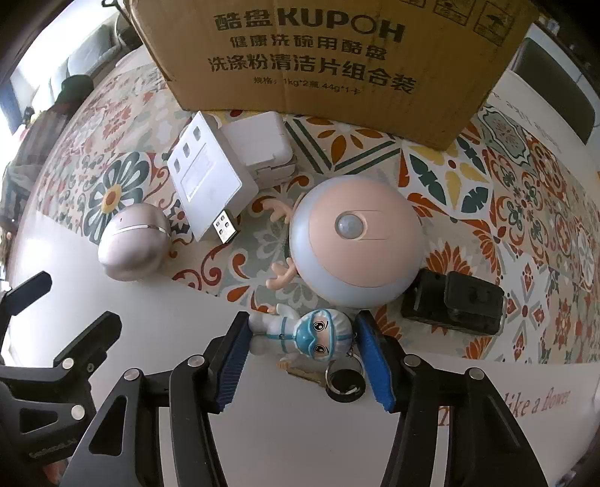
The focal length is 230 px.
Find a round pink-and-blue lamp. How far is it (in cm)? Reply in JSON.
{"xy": [359, 247], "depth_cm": 9.9}
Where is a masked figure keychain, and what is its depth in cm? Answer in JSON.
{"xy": [303, 333], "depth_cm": 10.0}
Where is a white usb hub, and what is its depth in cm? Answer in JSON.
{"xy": [206, 184], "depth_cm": 11.6}
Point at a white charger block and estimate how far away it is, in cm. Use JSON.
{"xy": [259, 146], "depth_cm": 11.8}
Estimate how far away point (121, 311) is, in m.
0.129
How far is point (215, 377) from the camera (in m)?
0.068
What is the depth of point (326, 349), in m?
0.097
